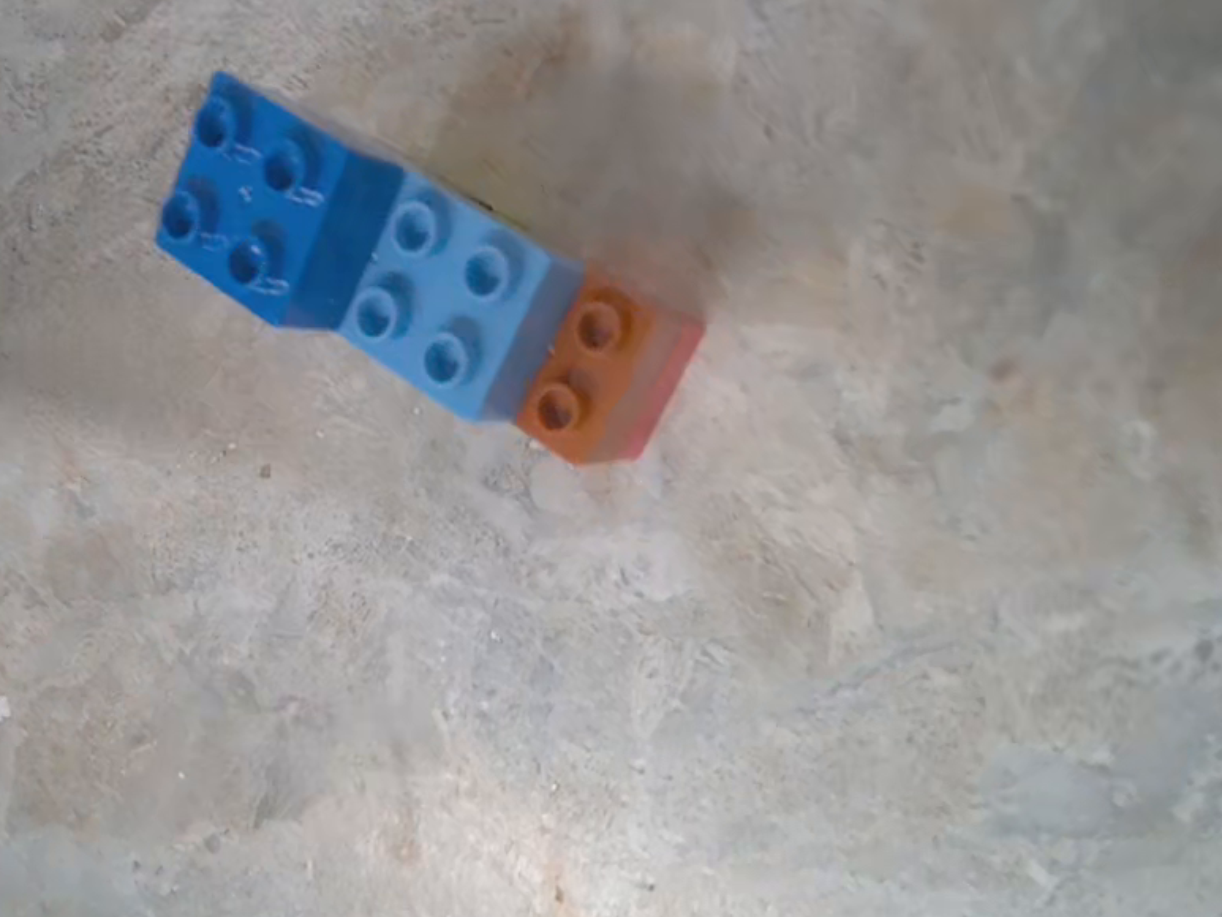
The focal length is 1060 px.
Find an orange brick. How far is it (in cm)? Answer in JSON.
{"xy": [628, 345], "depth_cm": 20.3}
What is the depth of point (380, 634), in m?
0.270
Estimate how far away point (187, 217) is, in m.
0.197
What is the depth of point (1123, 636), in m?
0.206
